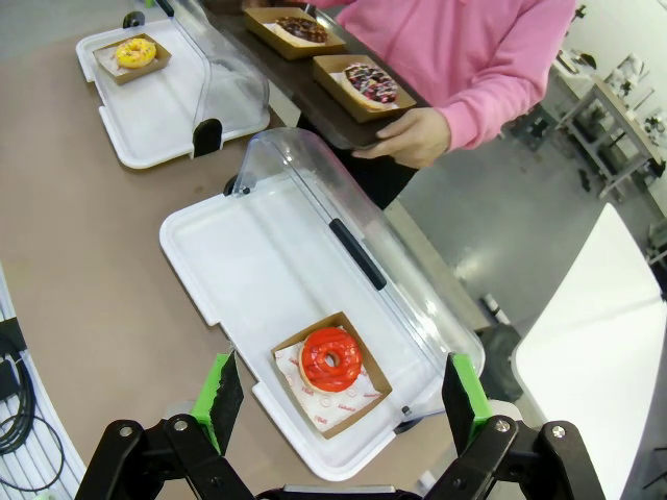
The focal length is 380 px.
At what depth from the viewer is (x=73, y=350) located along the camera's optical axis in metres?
0.414

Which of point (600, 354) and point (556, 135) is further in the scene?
point (556, 135)

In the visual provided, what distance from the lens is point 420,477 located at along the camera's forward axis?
1.735ft

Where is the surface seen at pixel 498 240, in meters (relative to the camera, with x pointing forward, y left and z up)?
(2.372, -1.105, 0.120)

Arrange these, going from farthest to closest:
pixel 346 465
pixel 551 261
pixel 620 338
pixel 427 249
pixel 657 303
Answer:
pixel 551 261 > pixel 427 249 > pixel 657 303 > pixel 620 338 > pixel 346 465

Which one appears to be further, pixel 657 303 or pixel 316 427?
pixel 657 303

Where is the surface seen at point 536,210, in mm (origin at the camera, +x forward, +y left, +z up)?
(2756, -1645, 383)

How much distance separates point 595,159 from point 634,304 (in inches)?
144.52

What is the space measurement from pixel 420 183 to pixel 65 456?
88.03 inches

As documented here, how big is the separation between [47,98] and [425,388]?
0.902m

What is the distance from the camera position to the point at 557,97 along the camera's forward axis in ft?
13.648

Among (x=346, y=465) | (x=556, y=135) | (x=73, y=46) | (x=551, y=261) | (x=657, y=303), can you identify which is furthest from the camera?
(x=556, y=135)

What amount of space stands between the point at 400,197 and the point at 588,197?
2.698 metres

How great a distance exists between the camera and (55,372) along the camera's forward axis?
1.278 feet

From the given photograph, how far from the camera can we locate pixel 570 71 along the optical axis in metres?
2.430

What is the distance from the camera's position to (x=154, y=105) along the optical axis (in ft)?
2.093

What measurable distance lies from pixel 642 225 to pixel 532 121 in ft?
9.106

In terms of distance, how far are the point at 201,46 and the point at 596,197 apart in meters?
4.428

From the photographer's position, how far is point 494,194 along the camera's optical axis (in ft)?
8.494

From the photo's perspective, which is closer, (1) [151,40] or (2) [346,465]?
(2) [346,465]

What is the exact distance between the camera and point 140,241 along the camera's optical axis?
52.2cm

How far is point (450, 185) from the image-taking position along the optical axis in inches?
94.60

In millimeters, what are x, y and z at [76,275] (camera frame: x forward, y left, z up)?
(458, 373, -25)
